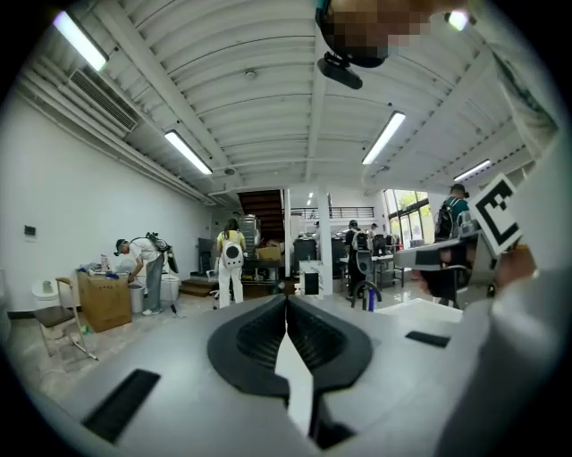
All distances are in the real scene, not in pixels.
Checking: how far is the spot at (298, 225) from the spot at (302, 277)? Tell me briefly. approx 253 cm
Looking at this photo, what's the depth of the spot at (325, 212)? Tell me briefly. Around 325 cm.
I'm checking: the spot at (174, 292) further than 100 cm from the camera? Yes
